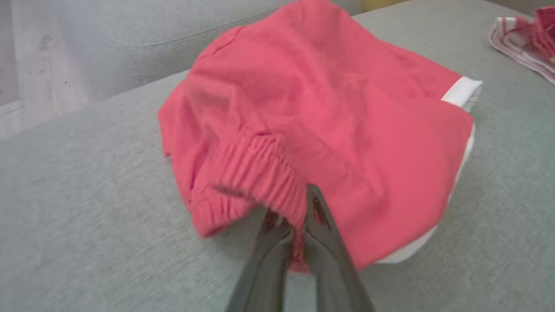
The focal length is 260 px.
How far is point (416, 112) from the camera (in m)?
0.155
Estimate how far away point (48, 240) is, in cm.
14.7
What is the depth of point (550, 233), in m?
0.164
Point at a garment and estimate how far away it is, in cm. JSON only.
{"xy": [305, 104], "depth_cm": 15.4}
